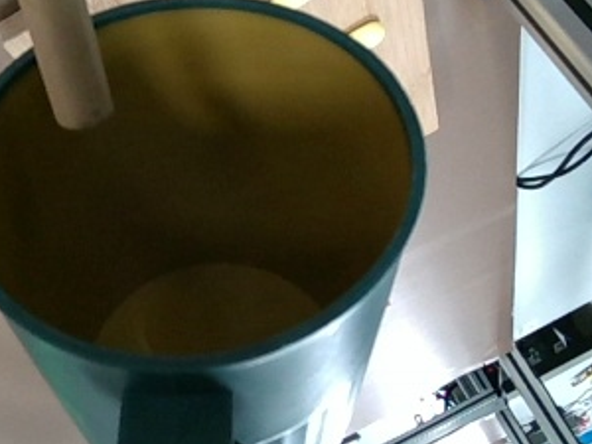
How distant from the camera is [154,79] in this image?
16.0cm

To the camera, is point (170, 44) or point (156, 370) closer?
point (156, 370)

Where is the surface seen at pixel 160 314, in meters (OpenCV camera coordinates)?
(-0.036, 0.024, 0.199)

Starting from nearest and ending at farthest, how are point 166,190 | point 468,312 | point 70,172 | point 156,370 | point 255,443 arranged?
1. point 156,370
2. point 255,443
3. point 70,172
4. point 166,190
5. point 468,312

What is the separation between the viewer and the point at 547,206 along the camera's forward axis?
1.041m

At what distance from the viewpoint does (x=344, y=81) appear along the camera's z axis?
5.93 inches

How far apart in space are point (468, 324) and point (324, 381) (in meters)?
1.258

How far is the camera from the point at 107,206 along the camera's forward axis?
0.175 meters

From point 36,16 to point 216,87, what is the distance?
0.049m

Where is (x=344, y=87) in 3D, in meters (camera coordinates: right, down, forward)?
(0.009, -0.026, 0.151)

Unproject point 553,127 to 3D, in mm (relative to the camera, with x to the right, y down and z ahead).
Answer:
(273, -100, 839)

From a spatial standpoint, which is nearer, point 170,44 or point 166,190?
point 170,44

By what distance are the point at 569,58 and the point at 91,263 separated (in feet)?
1.293

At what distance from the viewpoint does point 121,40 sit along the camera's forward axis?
0.151 m

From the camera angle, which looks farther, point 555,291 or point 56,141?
point 555,291

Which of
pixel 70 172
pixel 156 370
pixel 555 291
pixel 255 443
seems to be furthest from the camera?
pixel 555 291

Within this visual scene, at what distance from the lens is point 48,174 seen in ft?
0.512

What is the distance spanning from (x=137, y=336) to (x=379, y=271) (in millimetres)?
94

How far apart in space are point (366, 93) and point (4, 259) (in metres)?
0.076

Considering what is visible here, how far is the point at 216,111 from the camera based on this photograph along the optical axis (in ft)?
0.553

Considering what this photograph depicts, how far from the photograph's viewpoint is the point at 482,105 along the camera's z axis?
2.386 ft

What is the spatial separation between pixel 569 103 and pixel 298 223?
69.6 cm

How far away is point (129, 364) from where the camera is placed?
111mm
